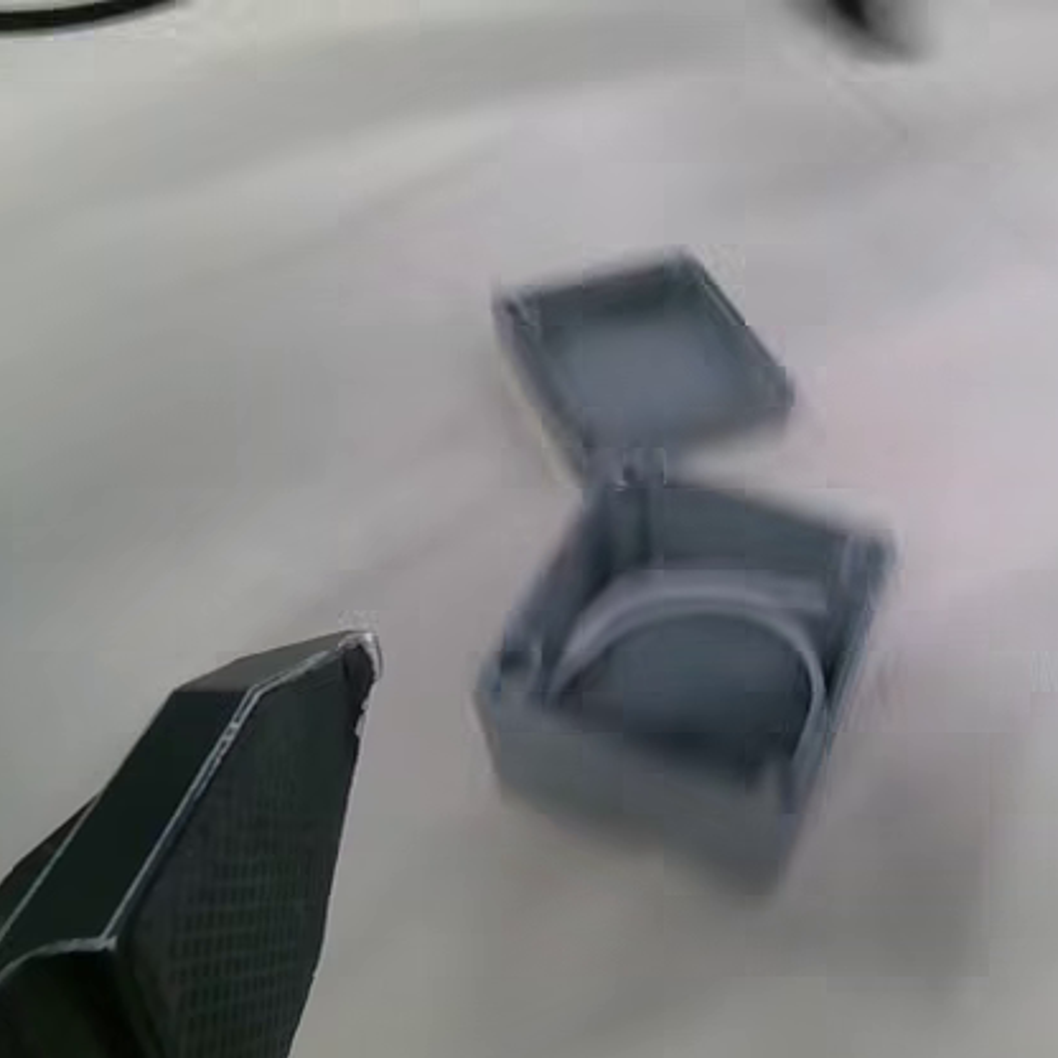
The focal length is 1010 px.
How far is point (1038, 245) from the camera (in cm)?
35.3
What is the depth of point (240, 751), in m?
0.07
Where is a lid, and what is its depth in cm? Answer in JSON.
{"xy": [642, 359], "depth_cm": 30.4}
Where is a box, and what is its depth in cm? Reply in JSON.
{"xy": [680, 667], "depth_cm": 19.6}
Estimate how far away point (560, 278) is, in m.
0.33
